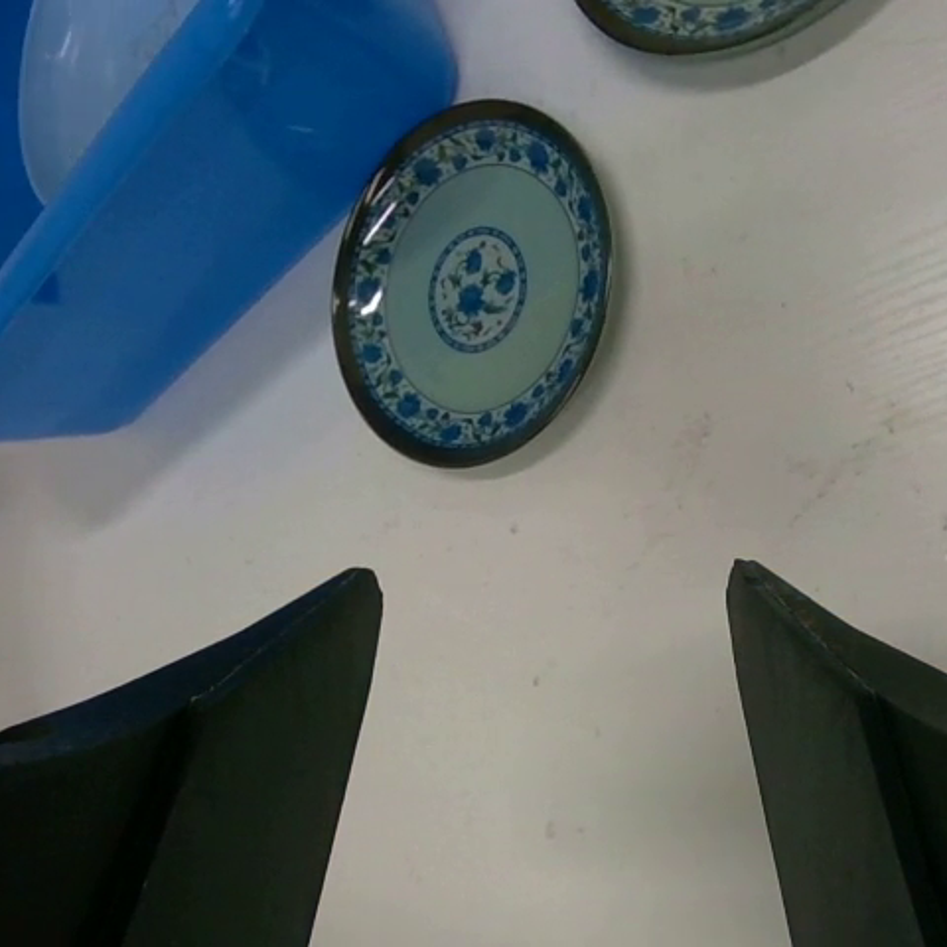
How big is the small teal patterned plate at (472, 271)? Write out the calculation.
True size ≈ 14.9 cm
Edges: (472, 103), (472, 464)
Apparent size = 464 − 103 = 361 px
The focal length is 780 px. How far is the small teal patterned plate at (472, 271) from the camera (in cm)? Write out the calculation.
Depth = focal length × true size ÷ apparent size = 780 × 14.9 ÷ 361 = 32.2 cm
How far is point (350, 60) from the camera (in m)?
0.285
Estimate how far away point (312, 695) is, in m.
0.110
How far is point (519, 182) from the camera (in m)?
0.318
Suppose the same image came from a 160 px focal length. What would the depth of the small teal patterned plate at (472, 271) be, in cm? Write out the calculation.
Depth = focal length × true size ÷ apparent size = 160 × 14.9 ÷ 361 = 6.6 cm
